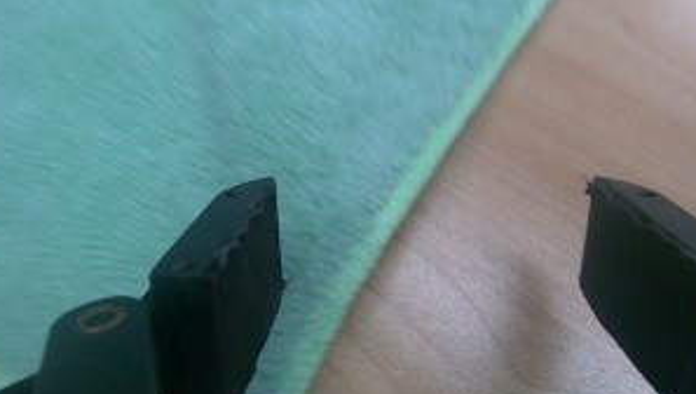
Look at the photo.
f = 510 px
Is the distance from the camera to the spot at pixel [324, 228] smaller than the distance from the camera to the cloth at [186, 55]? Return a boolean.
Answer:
True
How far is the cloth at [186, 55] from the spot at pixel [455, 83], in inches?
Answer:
3.3 in.
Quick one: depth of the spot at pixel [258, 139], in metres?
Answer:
0.148 m.
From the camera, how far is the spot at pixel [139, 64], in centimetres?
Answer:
16.2 cm.
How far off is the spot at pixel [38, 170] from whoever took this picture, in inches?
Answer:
5.9 in.
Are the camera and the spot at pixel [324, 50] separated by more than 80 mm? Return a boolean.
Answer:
True
